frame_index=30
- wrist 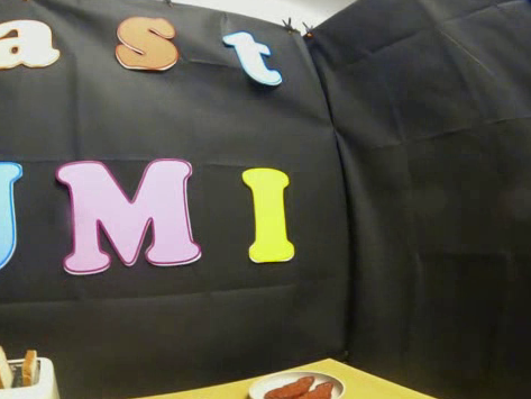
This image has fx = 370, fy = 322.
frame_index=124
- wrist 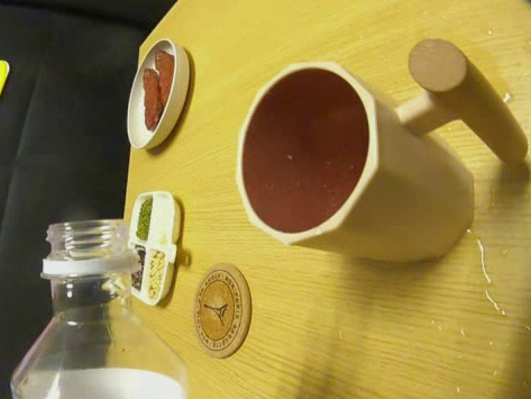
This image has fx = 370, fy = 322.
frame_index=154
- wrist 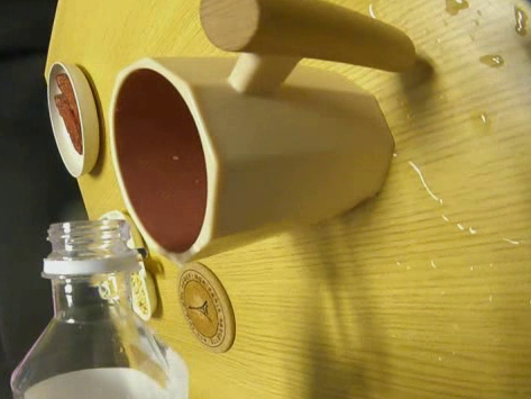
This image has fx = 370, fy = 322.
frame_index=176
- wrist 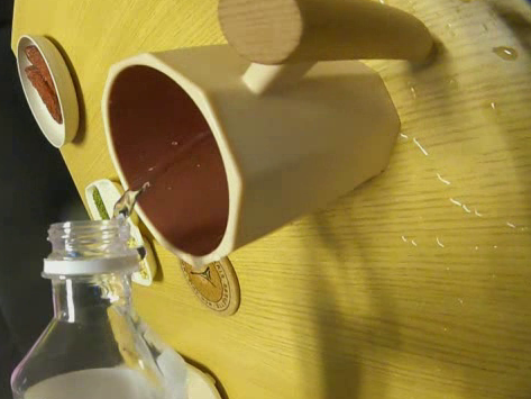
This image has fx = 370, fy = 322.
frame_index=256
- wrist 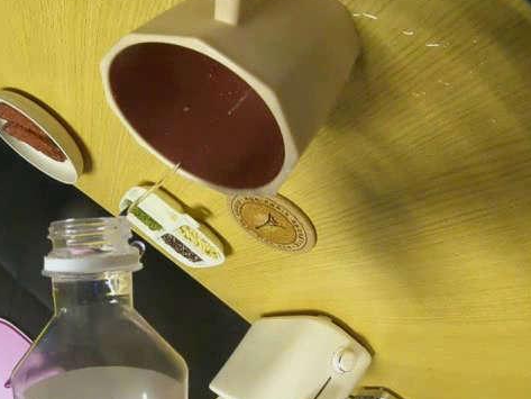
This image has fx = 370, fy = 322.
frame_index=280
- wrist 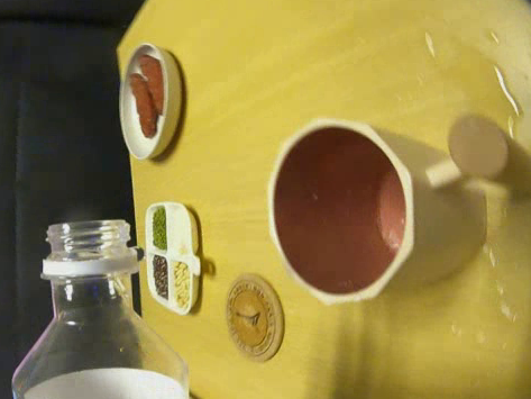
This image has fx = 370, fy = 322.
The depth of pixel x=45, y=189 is 0.654 m.
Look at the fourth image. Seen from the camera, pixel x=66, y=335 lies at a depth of 0.090 m.
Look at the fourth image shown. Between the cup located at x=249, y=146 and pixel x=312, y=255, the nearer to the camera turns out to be the cup located at x=249, y=146.
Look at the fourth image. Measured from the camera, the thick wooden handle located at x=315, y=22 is 0.067 m away.
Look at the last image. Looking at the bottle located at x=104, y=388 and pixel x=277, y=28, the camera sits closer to the bottle located at x=104, y=388.
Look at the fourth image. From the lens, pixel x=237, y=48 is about 0.082 m away.
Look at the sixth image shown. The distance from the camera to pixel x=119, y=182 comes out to 0.756 m.
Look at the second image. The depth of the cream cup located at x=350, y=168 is 0.232 m.
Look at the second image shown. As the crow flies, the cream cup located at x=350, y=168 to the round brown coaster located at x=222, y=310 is 0.203 m.
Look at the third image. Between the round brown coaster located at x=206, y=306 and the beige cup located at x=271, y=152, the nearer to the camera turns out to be the beige cup.
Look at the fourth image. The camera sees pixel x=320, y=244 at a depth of 0.239 m.
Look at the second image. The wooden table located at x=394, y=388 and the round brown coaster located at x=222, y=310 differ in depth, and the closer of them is the wooden table.
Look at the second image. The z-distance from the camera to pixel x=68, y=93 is 0.751 m.
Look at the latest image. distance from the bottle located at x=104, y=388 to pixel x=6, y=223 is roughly 0.677 m
